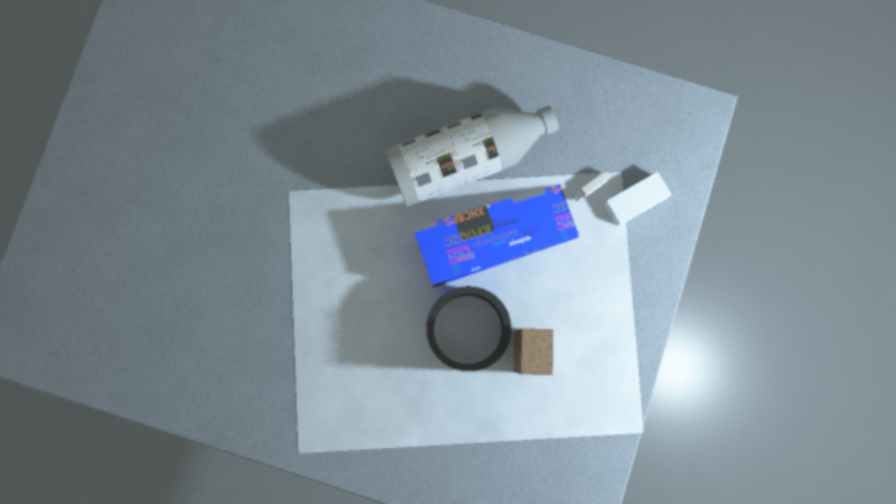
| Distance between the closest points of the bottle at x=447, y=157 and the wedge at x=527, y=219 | 2.6cm |
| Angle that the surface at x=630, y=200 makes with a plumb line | 90 deg |
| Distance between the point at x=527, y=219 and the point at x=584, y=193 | 7.3cm |
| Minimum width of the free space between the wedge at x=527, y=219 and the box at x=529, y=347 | 7.6cm |
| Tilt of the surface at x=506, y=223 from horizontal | 15 deg |
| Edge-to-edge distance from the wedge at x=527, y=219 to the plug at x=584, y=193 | 0.8cm |
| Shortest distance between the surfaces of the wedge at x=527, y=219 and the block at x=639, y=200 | 3.9cm |
